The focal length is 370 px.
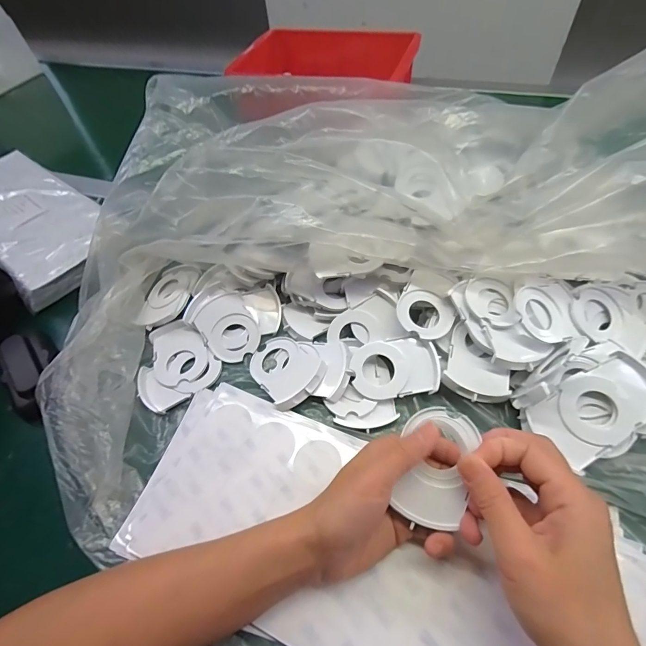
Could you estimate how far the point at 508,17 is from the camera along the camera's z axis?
2.746 ft

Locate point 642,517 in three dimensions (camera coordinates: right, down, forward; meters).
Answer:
(0.233, 0.142, 0.268)

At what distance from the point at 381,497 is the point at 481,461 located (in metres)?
0.066

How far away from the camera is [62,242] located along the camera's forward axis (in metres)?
0.462

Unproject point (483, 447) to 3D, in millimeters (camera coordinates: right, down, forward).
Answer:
(103, 80, 236)

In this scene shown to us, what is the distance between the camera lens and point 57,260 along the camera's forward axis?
45.5 centimetres

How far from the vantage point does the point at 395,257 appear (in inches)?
14.51

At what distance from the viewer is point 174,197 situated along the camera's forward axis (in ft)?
1.252

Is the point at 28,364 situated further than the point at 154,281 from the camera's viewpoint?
No

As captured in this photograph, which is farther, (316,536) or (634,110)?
(634,110)

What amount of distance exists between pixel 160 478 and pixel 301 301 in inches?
8.23

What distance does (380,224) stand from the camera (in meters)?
0.390

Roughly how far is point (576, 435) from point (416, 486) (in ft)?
0.471

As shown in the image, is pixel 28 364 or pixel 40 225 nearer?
pixel 28 364

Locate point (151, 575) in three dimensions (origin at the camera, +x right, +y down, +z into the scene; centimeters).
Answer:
(-10.9, 16.0, 23.2)

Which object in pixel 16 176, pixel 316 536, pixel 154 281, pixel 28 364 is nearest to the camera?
pixel 316 536

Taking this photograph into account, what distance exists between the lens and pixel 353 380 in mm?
342

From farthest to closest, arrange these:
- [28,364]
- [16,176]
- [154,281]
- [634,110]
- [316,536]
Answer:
[16,176], [154,281], [28,364], [634,110], [316,536]

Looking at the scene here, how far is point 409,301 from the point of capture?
0.351m

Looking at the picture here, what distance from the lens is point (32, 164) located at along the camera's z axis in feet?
1.835

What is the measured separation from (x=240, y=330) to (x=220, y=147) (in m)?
0.191

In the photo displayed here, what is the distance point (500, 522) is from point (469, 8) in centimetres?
109.6

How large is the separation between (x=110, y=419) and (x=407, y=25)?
3.558 feet
